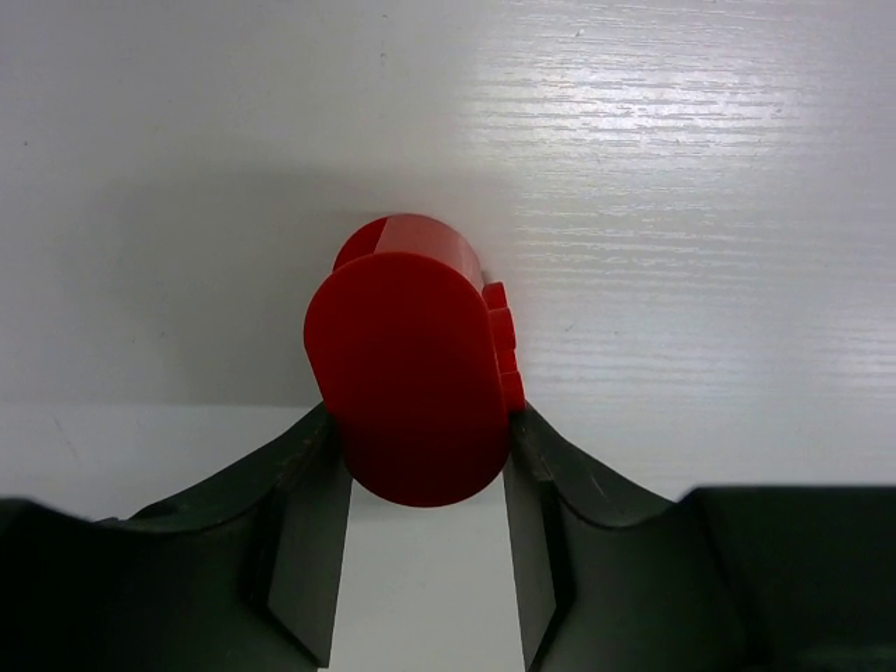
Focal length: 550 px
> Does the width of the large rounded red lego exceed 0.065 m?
no
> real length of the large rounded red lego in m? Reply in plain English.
The true length of the large rounded red lego, not its pixel size, is 0.070 m.
